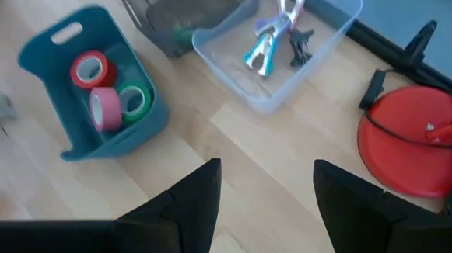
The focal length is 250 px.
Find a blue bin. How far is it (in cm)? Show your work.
Pixel: (47, 57)
Edge pixels: (51, 27), (127, 152)
Span in the image = √((127 − 51)² + (152 − 27)²) = 146 px
Physical span ≈ 21.0 cm
Depth = focal length × physical span / span in the image = 250 × 21.0 / 146 = 36.0 cm
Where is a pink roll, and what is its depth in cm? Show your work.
Pixel: (104, 98)
Edge pixels: (104, 87), (107, 130)
Span in the image = √((107 − 104)² + (130 − 87)²) = 43 px
Physical span ≈ 6.0 cm
Depth = focal length × physical span / span in the image = 250 × 6.0 / 43 = 34.9 cm
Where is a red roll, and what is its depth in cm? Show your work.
Pixel: (92, 72)
Edge pixels: (70, 71), (115, 67)
Span in the image = √((115 − 70)² + (71 − 67)²) = 45 px
Physical span ≈ 6.7 cm
Depth = focal length × physical span / span in the image = 250 × 6.7 / 45 = 37.2 cm
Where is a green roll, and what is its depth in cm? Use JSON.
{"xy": [134, 93], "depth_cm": 39.2}
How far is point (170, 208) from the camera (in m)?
0.064
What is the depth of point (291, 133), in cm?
36.4
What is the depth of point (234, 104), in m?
0.384
